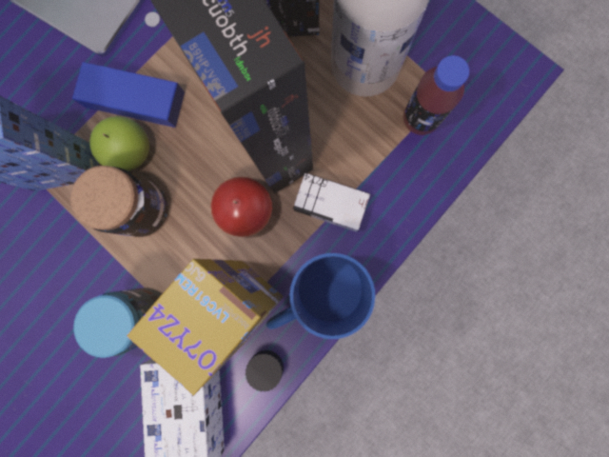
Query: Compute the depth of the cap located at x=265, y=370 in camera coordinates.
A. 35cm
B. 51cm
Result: B.
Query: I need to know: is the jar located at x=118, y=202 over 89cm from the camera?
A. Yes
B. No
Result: B.
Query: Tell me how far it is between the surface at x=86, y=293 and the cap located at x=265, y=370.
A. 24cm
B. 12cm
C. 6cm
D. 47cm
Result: A.
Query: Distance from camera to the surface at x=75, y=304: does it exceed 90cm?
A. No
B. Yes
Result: A.
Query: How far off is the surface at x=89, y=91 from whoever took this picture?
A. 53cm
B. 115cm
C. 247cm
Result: A.
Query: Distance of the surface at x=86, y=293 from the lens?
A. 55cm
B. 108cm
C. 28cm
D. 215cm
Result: A.
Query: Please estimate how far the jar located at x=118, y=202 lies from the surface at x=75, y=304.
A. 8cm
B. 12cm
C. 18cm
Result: C.
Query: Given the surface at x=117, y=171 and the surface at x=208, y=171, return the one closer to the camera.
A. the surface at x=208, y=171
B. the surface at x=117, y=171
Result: B.
